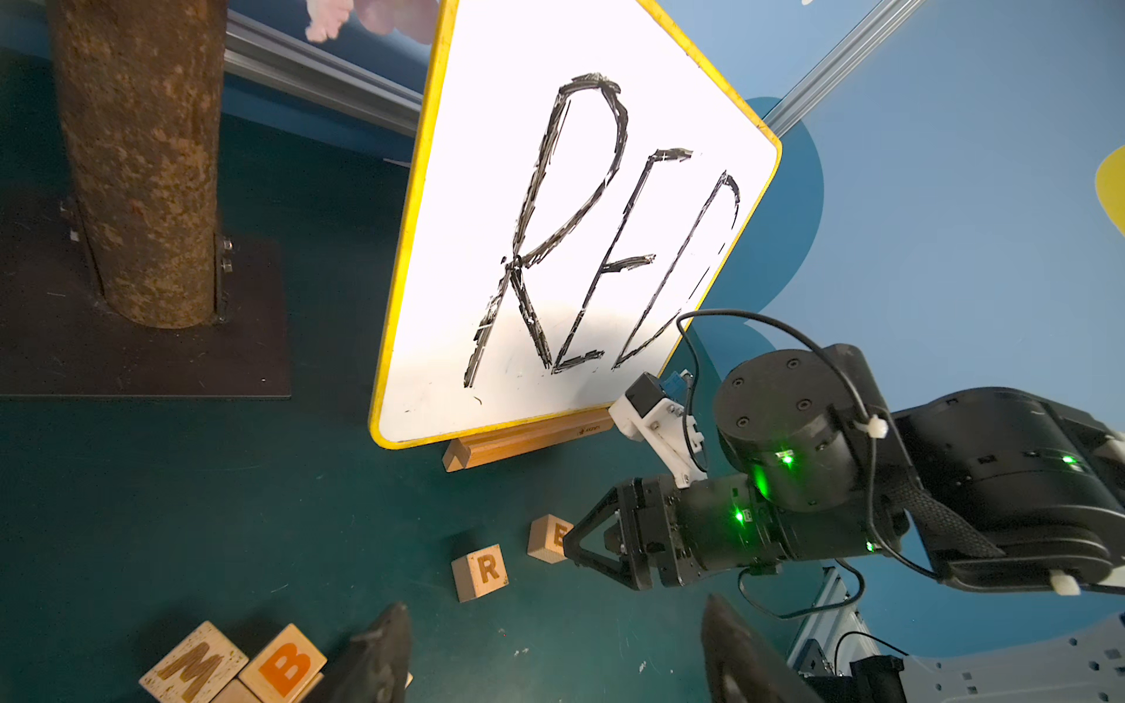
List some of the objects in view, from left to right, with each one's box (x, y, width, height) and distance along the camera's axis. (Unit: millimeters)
- rusty metal pole: [47, 0, 180, 329], 155 mm
- wooden letter block: [139, 622, 108, 81], 192 mm
- wooden letter block: [239, 624, 87, 79], 209 mm
- whiteboard with yellow frame: [370, 0, 411, 449], 241 mm
- wooden whiteboard stand: [443, 408, 170, 64], 306 mm
- wooden letter block: [452, 544, 57, 58], 293 mm
- wooden letter block: [527, 514, 46, 50], 352 mm

